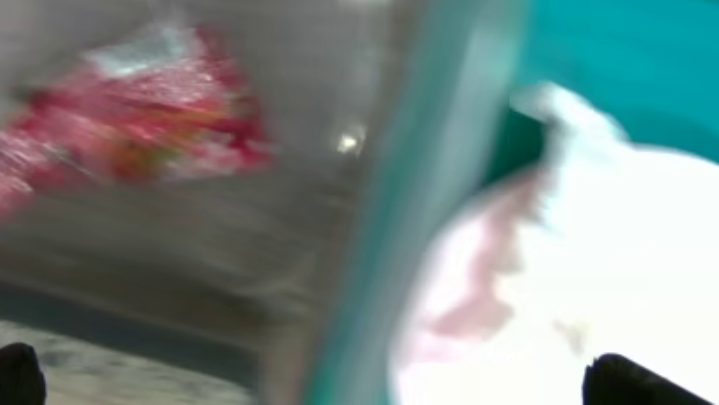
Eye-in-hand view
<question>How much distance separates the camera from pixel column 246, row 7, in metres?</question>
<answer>0.232 metres</answer>
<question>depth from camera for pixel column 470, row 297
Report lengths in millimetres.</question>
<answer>255 millimetres</answer>
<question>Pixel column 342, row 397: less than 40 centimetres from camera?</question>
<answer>Yes</answer>
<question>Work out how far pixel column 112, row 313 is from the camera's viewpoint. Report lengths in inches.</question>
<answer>9.7 inches</answer>
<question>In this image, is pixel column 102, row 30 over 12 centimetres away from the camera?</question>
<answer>Yes</answer>
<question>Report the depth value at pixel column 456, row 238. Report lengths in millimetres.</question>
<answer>235 millimetres</answer>
